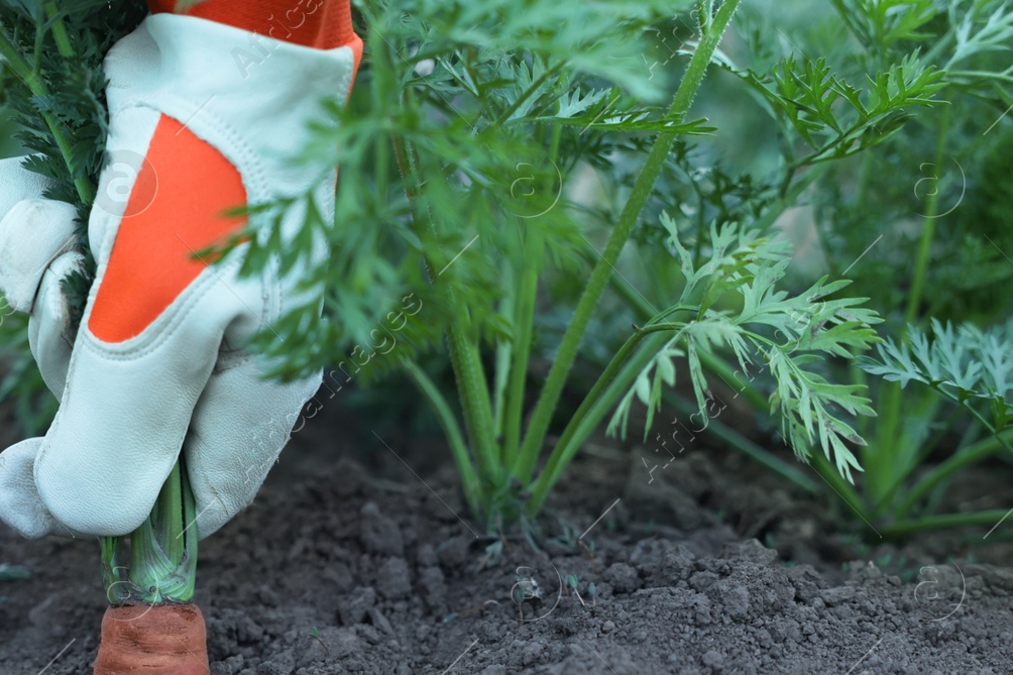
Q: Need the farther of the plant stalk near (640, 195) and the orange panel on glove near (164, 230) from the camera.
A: the plant stalk
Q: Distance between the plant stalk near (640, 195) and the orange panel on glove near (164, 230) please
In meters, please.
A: roughly 0.158 m
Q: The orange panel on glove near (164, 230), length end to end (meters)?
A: roughly 0.058 m
